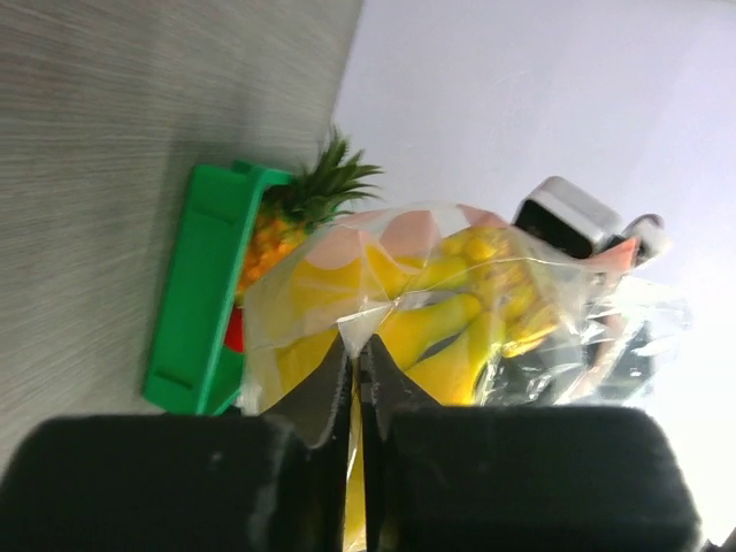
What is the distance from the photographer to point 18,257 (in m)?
0.226

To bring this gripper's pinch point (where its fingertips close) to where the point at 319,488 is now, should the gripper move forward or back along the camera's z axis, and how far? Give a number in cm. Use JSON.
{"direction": "back", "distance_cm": 9.8}

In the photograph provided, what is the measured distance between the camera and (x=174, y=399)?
0.392 meters

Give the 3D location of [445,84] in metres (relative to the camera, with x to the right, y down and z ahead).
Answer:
(0.125, -0.318, 0.736)

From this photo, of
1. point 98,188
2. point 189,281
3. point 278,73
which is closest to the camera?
point 98,188

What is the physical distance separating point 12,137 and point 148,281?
16.9 centimetres

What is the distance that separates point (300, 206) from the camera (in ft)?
1.347

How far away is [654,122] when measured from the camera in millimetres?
705

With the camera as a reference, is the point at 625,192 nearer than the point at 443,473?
No

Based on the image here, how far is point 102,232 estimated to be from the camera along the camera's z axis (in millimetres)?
283

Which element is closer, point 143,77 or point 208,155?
point 143,77

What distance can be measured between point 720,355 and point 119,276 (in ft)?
2.965

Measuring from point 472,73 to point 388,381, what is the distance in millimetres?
742

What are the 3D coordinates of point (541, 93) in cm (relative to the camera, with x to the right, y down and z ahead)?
(27.6, -29.7, 72.1)

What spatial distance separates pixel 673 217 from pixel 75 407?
2.764 feet

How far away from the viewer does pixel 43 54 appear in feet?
0.665

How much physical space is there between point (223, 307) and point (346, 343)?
0.862 feet

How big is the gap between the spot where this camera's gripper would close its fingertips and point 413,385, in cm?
5.7

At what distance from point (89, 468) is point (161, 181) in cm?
33.5

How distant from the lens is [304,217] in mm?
413

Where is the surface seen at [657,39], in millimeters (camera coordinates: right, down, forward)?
(438, -363, 679)

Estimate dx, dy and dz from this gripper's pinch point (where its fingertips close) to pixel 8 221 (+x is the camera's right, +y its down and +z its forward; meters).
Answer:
(-0.170, -0.046, 0.065)

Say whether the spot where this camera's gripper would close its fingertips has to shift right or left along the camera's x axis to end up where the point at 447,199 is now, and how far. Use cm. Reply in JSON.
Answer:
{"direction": "right", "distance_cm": 14.0}

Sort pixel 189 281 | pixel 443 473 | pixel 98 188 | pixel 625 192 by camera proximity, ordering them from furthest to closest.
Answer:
pixel 625 192
pixel 189 281
pixel 98 188
pixel 443 473

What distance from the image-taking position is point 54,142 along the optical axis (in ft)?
0.737

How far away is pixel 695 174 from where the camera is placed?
711 mm
